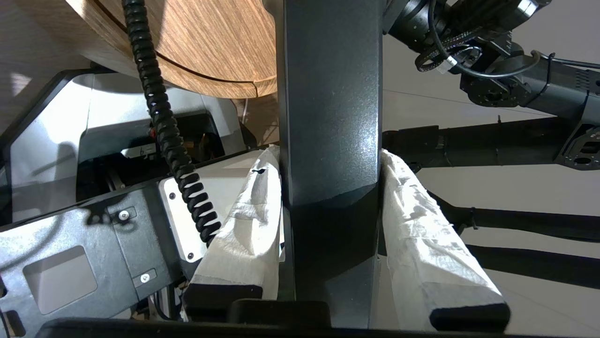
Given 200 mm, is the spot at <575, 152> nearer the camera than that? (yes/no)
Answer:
no
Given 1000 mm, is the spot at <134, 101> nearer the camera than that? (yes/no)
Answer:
yes
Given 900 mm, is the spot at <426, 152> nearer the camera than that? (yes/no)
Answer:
yes
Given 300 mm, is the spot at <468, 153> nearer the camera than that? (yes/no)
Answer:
no
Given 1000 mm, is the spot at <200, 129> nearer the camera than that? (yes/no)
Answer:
yes
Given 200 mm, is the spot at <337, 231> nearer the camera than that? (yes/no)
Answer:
yes
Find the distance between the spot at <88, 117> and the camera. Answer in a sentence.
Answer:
In camera coordinates, the spot at <88, 117> has a depth of 482 mm.
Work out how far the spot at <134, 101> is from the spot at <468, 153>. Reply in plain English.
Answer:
Straight-line distance, the spot at <134, 101> to the spot at <468, 153>: 551 mm.
